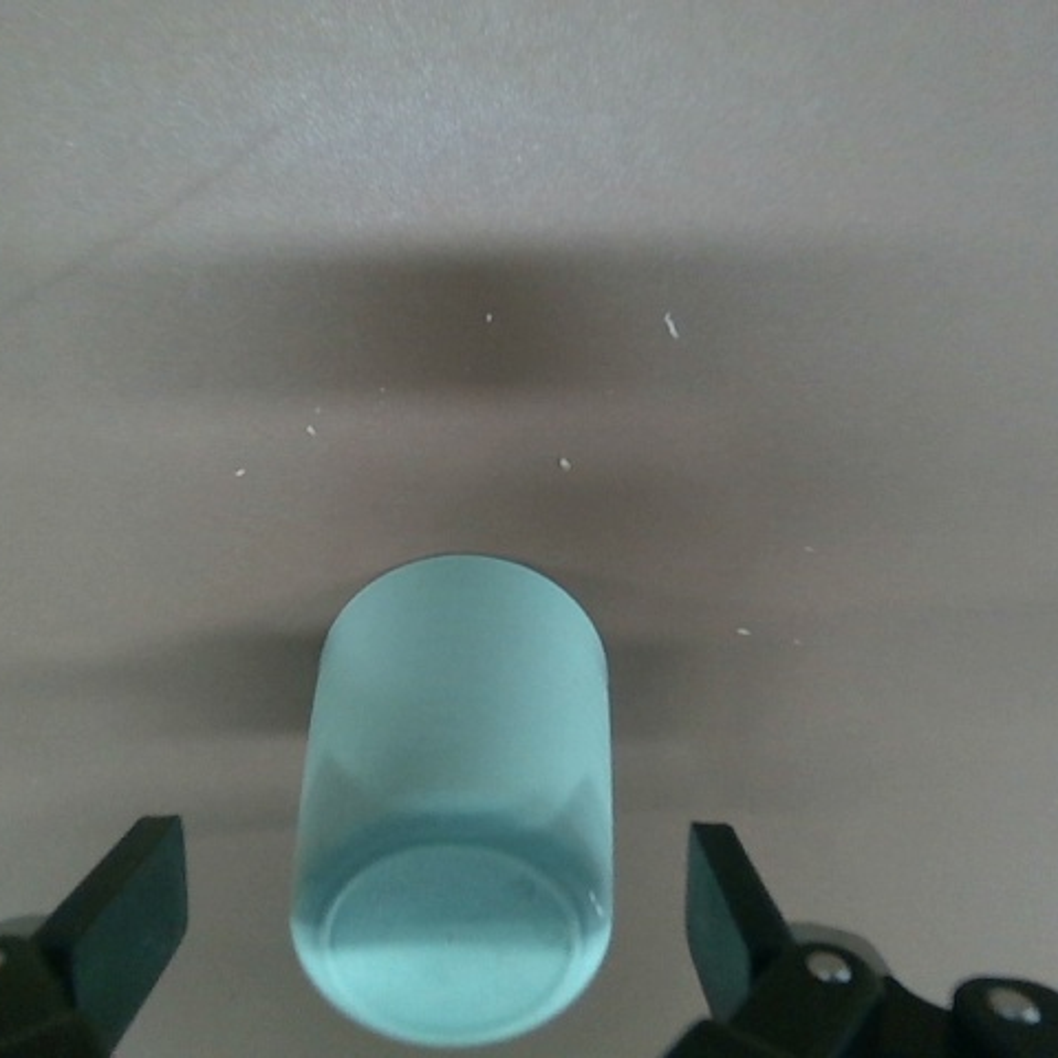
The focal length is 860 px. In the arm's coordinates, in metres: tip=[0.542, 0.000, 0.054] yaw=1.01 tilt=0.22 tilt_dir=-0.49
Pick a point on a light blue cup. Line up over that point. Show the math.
Light blue cup: pixel (455, 865)
Where the gripper would land: (445, 842)
Gap right in the image: about 0.003 m
Gap up in the image: about 0.015 m, ignoring height (the point only appears below the landing spot because of the viewpoint)
Image right, in the arm's axes = (cos(yaw), sin(yaw)) = (cos(1.01), sin(1.01)) = (0.532, 0.847)
Image up, in the arm's axes = (-sin(yaw), cos(yaw)) = (-0.847, 0.532)
Move = gap right * image right + gap up * image up = 0.003 * (0.532, 0.847) + 0.015 * (-0.847, 0.532) = (-0.011, 0.011) m
Goal = tip + move = (0.542, 0.000) + (-0.011, 0.011) = (0.531, 0.011) m
Distance to move = sqrt((-0.011)^2 + 0.011^2) = 0.016 m
Already lined up (within 0.02 m)? 0.016 < 0.02, so yes
